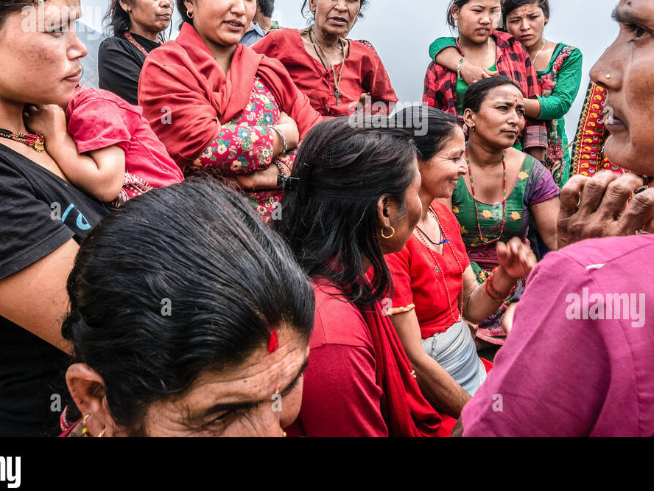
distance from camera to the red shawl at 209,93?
That's 4.9 ft.
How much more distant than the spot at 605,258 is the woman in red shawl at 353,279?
Roughly 1.8 ft farther from the camera.
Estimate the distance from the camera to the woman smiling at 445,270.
It's 4.9 ft away.
